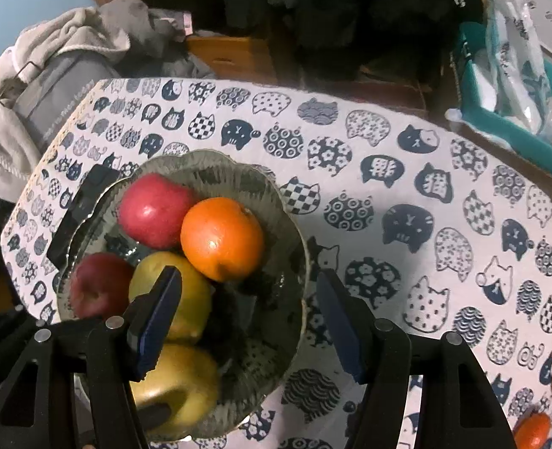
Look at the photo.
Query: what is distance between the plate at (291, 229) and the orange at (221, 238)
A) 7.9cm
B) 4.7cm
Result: B
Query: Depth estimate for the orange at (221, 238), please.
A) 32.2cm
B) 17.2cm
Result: B
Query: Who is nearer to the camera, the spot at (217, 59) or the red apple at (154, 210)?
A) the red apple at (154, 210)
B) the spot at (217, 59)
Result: A
